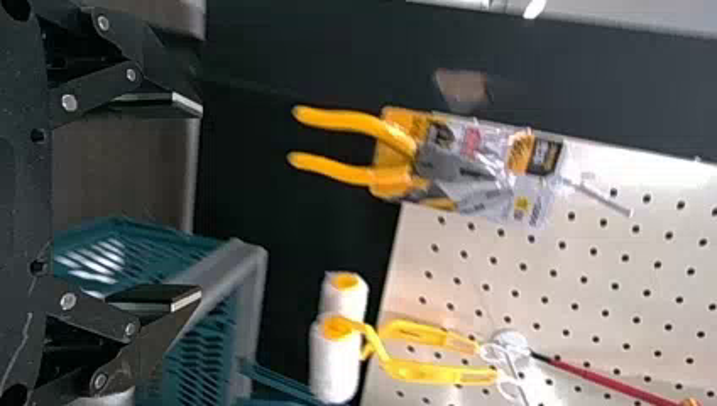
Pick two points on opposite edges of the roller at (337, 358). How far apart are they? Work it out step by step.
Real span ≈ 4.2 cm
Edge pixels: (310, 358), (359, 358)
Span in pixels = 359 - 310 = 49 px
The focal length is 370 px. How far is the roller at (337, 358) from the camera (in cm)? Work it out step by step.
Distance = focal length × real span / span in pixels = 370 × 4.2 / 49 = 31.7 cm
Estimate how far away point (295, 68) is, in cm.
41.4
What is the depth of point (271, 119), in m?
0.432
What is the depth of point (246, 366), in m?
0.351
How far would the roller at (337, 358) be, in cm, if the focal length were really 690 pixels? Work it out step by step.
Distance = focal length × real span / span in pixels = 690 × 4.2 / 49 = 59.1 cm
